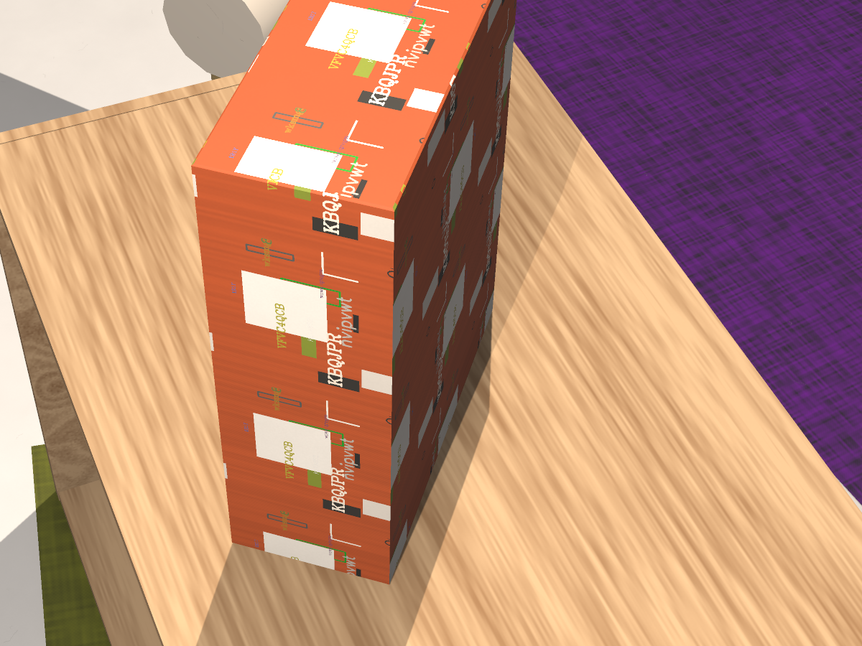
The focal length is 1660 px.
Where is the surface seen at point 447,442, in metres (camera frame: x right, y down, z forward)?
(0.007, 0.051, 0.707)

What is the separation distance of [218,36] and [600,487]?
0.552 meters

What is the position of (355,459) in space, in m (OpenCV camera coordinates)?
(-0.027, 0.049, 0.604)

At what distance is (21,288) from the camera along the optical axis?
0.901 metres

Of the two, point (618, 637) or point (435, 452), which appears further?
point (435, 452)

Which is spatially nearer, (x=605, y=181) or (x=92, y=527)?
(x=605, y=181)

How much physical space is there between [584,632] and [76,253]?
0.303 metres

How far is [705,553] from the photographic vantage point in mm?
672

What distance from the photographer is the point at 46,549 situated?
39.95 inches

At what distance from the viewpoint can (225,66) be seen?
114.5 cm

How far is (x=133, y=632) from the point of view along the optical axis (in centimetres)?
96.7

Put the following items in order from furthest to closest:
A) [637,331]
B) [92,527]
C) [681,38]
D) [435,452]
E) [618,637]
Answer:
[681,38], [92,527], [637,331], [435,452], [618,637]

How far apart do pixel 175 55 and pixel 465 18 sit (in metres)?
0.807

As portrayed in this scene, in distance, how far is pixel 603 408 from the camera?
0.722m

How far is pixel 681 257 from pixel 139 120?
53.76 inches

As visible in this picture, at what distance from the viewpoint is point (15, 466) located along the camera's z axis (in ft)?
3.469

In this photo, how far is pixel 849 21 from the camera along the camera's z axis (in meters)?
2.469

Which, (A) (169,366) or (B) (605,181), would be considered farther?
(B) (605,181)

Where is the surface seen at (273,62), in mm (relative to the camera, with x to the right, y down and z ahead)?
(-52, -86, 552)

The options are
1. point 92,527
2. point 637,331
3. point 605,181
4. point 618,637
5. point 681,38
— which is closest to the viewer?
point 618,637

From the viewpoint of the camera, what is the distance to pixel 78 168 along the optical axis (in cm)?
81.7

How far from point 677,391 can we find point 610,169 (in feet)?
5.018

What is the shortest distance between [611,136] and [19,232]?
1.573 meters
